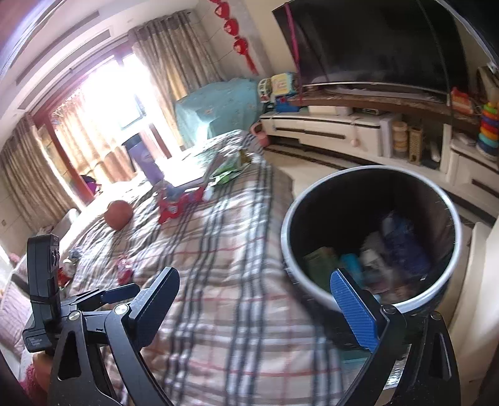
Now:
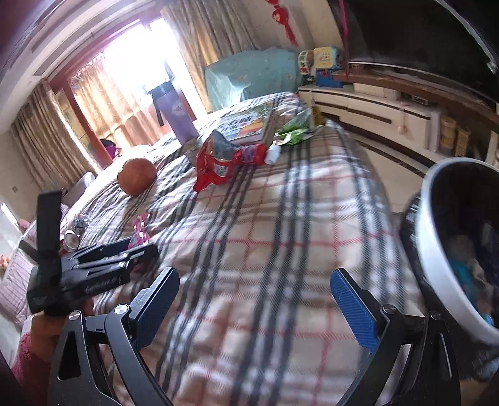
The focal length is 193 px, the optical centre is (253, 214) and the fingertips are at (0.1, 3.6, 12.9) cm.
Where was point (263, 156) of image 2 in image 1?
[201, 196]
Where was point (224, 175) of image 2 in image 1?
[175, 212]
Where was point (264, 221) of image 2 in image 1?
[194, 239]
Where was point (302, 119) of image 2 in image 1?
[232, 161]
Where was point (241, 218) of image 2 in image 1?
[183, 239]
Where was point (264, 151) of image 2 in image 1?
[202, 191]
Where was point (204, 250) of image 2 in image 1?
[161, 260]
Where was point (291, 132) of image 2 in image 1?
[221, 174]
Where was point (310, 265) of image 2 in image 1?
[216, 263]
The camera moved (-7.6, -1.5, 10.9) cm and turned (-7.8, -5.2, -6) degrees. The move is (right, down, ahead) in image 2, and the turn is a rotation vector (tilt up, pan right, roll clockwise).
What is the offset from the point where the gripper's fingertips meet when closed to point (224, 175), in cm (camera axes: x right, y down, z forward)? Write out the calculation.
Same point in image 1: (175, 212)
Lens distortion: too large to triangulate
Estimated depth ≈ 24.4 cm
Right of the camera = (x - centre x) · depth / focal length = (224 - 253) · 24.4 / 193 = -3.7 cm
Down from the camera = (y - centre y) · depth / focal length = (175 - 214) · 24.4 / 193 = -4.9 cm
Offset = (right, down, depth) - fingertips = (-3.7, -4.9, 24.4) - (0.1, 3.6, 12.9) = (-3.8, -8.5, 11.5) cm
If I closed now, would that point be between the fingertips? no
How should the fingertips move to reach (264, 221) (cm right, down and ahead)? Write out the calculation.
Same point in image 1: (194, 239)
Lens distortion: too large to triangulate
Estimated depth ≈ 18.5 cm
Right of the camera = (x - centre x) · depth / focal length = (264 - 253) · 18.5 / 193 = 1.1 cm
Down from the camera = (y - centre y) · depth / focal length = (221 - 214) · 18.5 / 193 = 0.7 cm
Offset = (right, down, depth) - fingertips = (1.1, 0.7, 18.5) - (0.1, 3.6, 12.9) = (1.0, -2.9, 5.6) cm
If I closed now, would that point be between the fingertips? no
